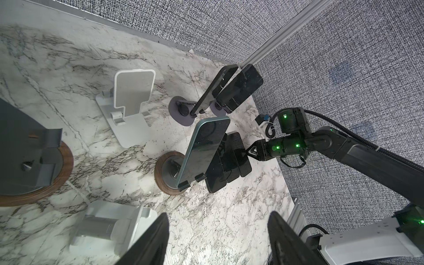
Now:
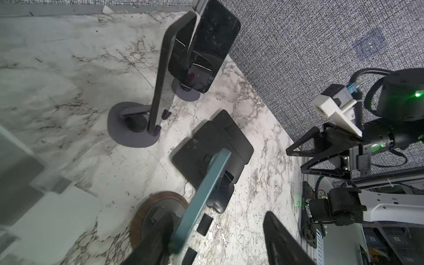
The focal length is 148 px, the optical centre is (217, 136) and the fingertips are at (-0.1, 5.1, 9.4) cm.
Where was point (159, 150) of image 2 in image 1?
[188, 131]
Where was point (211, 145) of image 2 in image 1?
[221, 143]
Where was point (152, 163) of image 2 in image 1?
[182, 135]
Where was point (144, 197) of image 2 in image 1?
[171, 149]
